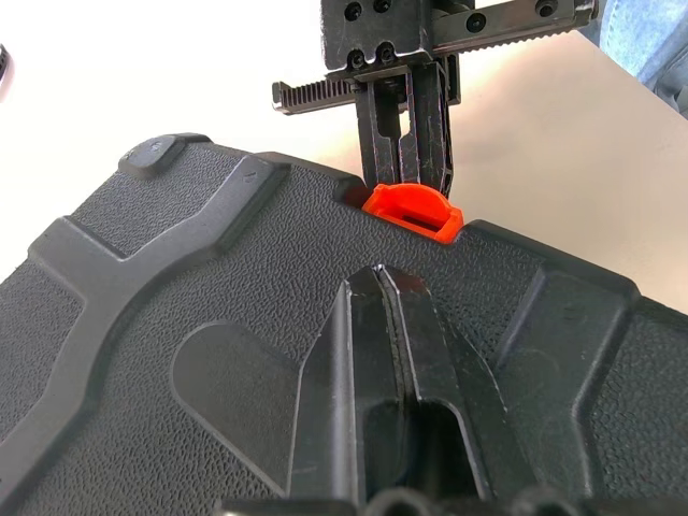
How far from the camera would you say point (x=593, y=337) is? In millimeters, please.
98 mm
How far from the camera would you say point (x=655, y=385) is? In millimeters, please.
92 mm
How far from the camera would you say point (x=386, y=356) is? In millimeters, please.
64 mm
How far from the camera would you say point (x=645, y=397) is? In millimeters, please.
91 mm
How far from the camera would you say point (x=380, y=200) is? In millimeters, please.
130 mm
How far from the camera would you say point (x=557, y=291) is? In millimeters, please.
105 mm
